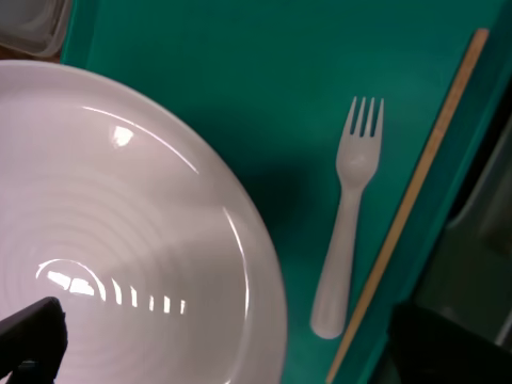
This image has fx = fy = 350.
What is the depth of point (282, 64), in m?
0.234
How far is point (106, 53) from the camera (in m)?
0.282
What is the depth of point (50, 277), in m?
0.145
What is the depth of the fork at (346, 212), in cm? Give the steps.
Real size ≈ 13.9 cm
Opposite edges: (322, 336), (363, 131)
Size in the image = √((363 - 322)² + (336 - 131)²) = 209 px
Distance = focal length · real size / size in the image = 350 · 13.9 / 209 = 23.3 cm
